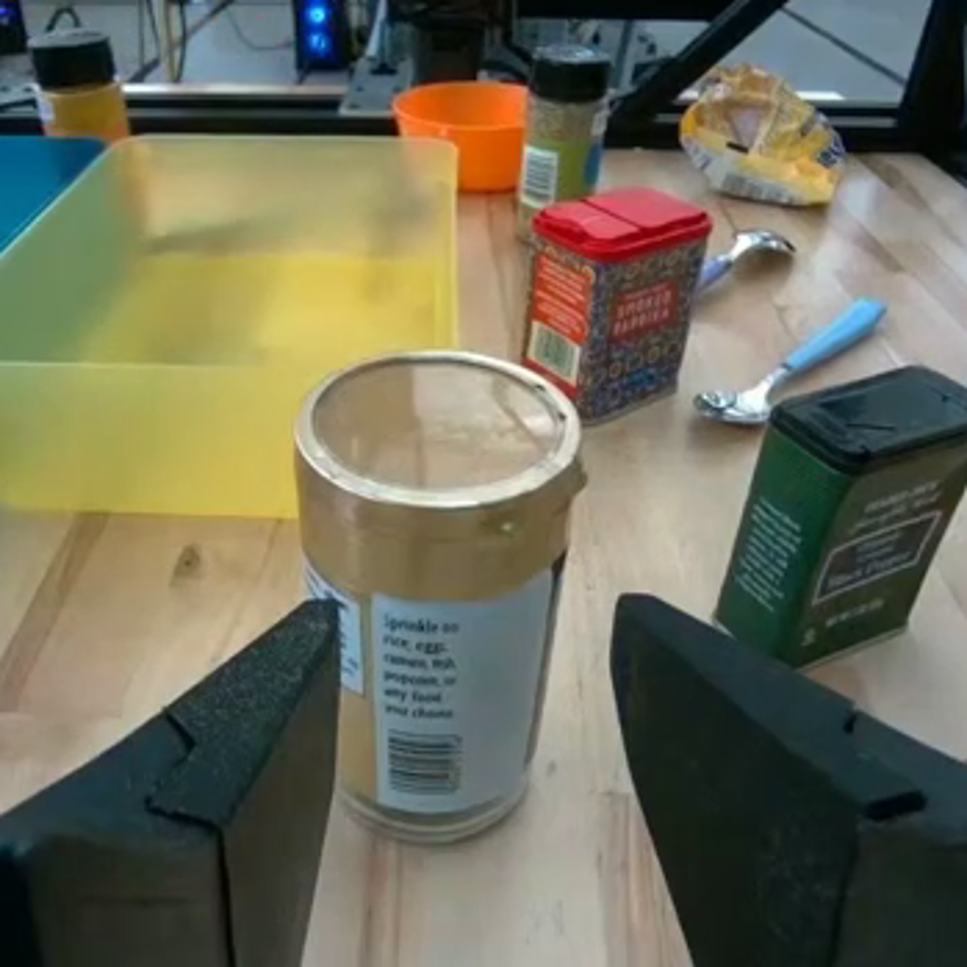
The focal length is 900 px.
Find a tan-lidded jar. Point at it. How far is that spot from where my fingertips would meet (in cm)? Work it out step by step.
Where the fingertips would meet: at (479, 635), depth ≈ 11.0 cm
Tan-lidded jar: at (439, 472), depth ≈ 17.3 cm
Ahead = object depth - fingertip depth = 17.3 - 11.0 = 6.3 cm
Right of the fingertips ≈ -0.2 cm
Down from the fingertips ≈ -2.0 cm
Distance = √(ahead² + right² + down²) = √(6.3² + (-0.2)² + (-2.0)²) = 6.6 cm
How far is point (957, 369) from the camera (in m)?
0.419
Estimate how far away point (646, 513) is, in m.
0.337
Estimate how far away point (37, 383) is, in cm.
29.2
